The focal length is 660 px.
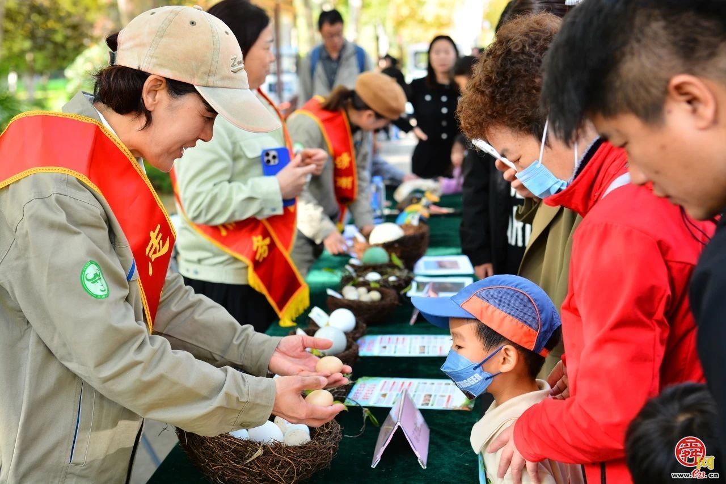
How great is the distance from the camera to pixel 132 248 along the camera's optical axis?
153 centimetres

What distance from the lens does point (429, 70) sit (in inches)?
281

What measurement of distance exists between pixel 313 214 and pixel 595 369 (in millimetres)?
2755

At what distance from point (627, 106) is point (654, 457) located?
0.48 metres

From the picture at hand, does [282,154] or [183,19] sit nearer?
[183,19]

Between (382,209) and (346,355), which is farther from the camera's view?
(382,209)

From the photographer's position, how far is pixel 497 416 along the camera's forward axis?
5.41ft

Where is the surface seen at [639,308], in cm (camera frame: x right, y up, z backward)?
(46, -11, -108)

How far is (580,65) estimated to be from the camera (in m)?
0.83

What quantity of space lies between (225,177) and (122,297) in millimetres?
1522

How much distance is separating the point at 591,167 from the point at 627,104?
1.81 ft

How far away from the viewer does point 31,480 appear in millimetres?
1397

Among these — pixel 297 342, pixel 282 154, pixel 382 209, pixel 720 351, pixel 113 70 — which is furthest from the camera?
pixel 382 209

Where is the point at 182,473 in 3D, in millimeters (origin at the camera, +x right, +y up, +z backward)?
(-511, -656, -1859)

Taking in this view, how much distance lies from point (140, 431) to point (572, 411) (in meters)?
1.05

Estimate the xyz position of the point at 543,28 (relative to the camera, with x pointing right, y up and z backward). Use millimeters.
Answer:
(430, 510, -1563)

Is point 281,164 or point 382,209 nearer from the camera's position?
point 281,164

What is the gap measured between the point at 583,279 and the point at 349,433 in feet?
3.60

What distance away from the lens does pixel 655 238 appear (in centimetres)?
109

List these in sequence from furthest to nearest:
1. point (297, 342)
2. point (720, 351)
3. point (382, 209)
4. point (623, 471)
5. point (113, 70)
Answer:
point (382, 209) → point (297, 342) → point (113, 70) → point (623, 471) → point (720, 351)

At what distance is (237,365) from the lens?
197 centimetres

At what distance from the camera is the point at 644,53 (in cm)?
80

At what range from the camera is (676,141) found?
2.65 ft
